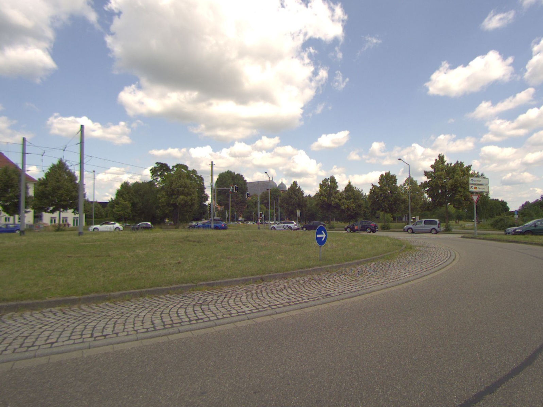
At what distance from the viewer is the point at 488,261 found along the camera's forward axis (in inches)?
413

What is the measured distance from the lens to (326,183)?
60.5m

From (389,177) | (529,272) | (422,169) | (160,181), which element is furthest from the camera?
(160,181)

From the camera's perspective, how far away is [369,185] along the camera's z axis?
51.8 m

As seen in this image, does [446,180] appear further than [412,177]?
No

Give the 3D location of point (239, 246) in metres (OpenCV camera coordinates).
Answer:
(-1.15, 1.53, 12.29)

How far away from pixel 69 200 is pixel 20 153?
30.2m

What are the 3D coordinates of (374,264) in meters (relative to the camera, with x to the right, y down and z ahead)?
(2.87, 1.63, 9.12)

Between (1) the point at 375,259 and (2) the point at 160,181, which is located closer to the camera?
(1) the point at 375,259

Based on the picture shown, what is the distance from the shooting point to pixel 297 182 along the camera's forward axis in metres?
72.6

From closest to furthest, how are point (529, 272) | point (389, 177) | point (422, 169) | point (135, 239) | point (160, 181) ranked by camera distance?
point (529, 272)
point (135, 239)
point (422, 169)
point (389, 177)
point (160, 181)

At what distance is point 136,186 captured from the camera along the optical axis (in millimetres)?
77273

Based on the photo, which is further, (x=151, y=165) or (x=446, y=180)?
(x=151, y=165)

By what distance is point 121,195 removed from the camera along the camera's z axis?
70668 millimetres

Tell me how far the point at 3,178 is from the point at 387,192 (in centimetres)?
6607

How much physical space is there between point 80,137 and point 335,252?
24890mm

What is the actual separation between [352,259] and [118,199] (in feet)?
203

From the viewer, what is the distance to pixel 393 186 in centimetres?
5184

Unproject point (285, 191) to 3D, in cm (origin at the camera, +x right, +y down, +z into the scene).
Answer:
(300, -235, 7081)

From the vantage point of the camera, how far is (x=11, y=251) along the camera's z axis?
35.3 ft

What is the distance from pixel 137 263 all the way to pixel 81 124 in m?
23.5

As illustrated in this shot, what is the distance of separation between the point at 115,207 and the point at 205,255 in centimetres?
6005

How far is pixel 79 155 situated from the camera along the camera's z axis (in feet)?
89.4
